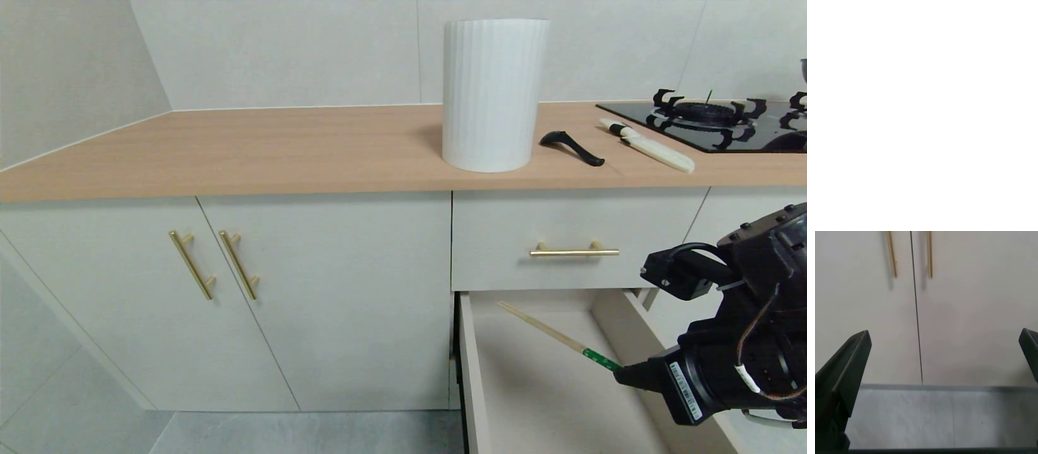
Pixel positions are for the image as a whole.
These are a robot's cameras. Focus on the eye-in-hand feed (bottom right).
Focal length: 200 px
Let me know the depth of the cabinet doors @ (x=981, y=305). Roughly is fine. 21 inches from the camera.
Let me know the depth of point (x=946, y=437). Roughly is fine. 29 inches from the camera.
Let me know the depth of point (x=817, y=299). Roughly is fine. 21 inches from the camera.
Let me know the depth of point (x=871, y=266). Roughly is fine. 18 inches from the camera.
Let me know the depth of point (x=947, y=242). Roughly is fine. 17 inches from the camera.
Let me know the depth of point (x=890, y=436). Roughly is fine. 29 inches from the camera.
